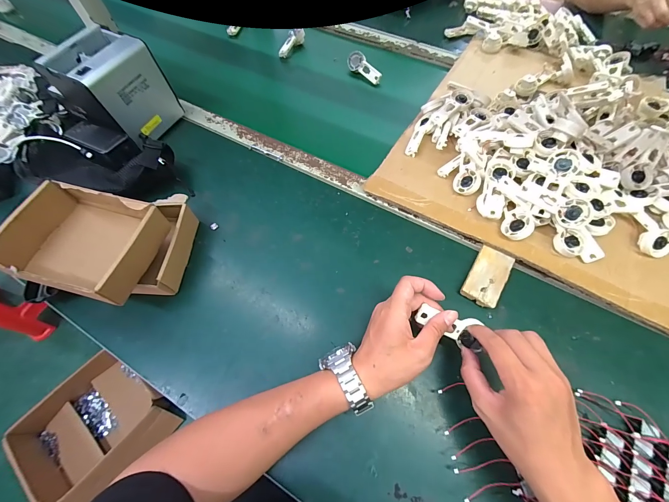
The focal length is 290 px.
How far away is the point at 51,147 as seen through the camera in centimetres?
56.7

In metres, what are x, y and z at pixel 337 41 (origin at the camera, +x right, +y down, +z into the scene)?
(0.009, -0.534, 0.743)

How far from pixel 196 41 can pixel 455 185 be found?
779 millimetres

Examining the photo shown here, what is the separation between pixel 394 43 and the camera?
0.72m

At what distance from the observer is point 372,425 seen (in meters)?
0.36

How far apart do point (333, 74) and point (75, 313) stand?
27.23 inches

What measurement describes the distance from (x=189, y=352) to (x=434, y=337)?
0.32 meters

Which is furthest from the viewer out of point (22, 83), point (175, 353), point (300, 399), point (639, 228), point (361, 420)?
point (22, 83)

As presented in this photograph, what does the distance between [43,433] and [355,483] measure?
1120mm

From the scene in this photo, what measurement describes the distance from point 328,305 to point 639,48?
929mm

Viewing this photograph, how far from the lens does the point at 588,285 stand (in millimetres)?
402

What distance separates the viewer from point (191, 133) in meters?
0.60

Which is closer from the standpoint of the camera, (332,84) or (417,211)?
(417,211)

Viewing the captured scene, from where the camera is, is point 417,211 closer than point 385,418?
No

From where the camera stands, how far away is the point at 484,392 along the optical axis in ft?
0.98

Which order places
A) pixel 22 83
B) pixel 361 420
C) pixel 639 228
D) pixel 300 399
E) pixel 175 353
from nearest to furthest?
pixel 300 399, pixel 361 420, pixel 175 353, pixel 639 228, pixel 22 83

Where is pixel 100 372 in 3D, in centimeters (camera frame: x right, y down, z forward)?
(-80.4, 41.8, 100.2)

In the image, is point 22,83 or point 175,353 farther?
point 22,83

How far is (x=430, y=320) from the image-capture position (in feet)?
1.11

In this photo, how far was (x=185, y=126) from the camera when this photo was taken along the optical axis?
0.61m

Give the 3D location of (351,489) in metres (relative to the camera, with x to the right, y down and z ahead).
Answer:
(0.019, 0.270, 0.330)

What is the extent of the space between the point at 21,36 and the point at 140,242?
95.9 cm

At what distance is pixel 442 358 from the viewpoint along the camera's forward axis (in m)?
0.40
